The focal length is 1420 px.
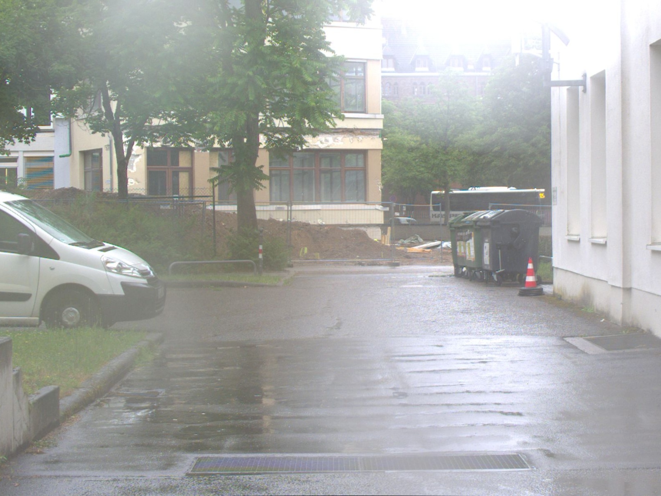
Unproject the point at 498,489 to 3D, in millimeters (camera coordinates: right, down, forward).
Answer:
(954, 1356, 8020)

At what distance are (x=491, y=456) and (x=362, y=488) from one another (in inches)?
59.8

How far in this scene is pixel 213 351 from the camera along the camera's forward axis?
53.0 feet

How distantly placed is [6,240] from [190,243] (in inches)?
662

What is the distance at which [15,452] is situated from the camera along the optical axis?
890 cm

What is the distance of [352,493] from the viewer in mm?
8037

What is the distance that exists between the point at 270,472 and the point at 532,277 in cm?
1938

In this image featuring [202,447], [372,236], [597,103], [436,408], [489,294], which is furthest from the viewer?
[372,236]

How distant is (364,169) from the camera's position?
66261mm

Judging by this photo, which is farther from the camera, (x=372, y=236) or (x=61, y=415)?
(x=372, y=236)

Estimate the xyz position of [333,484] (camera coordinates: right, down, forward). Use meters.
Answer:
(0.02, 1.37, 8.25)

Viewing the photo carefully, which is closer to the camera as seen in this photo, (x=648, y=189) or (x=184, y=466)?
(x=184, y=466)

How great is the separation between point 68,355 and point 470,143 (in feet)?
207

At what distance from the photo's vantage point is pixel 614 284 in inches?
747

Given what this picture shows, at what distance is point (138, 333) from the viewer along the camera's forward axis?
642 inches

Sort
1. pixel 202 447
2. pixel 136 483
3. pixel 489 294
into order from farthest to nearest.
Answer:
1. pixel 489 294
2. pixel 202 447
3. pixel 136 483

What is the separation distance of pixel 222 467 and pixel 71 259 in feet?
28.3

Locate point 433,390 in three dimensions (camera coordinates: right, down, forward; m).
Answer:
(0.89, 1.23, 12.31)

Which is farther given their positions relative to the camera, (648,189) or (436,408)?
(648,189)

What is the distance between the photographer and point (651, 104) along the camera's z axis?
16.5m

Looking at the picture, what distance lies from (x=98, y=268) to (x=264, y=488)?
30.6 ft

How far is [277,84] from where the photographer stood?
32.1 metres

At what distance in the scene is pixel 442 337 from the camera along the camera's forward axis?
16.9 m
